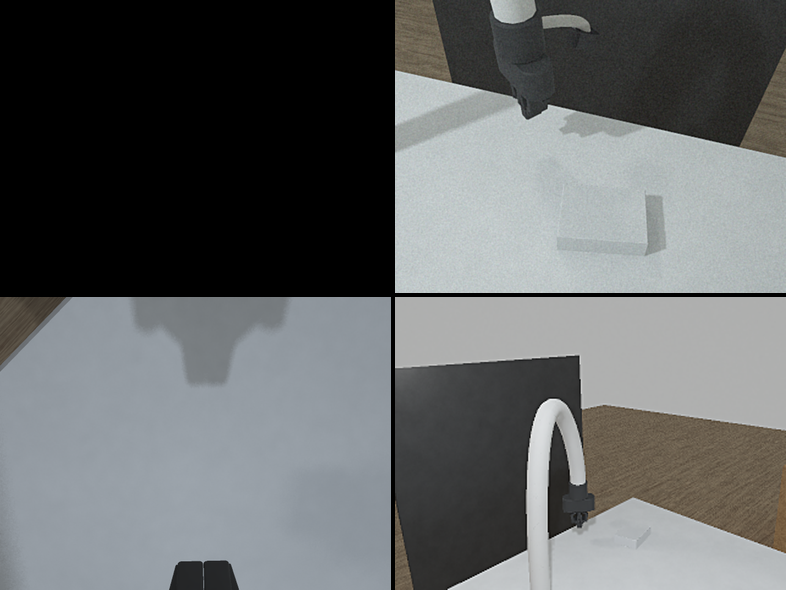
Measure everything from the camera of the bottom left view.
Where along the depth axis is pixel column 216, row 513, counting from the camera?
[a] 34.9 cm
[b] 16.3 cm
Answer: b
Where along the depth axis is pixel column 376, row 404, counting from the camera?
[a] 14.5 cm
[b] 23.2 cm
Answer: a
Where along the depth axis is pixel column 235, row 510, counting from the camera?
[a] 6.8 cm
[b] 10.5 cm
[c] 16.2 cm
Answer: c
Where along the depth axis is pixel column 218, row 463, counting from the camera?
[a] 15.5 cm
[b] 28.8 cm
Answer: a
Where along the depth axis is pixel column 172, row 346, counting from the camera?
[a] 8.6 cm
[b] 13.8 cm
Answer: b
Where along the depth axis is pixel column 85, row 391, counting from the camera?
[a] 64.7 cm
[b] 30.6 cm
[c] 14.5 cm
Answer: c
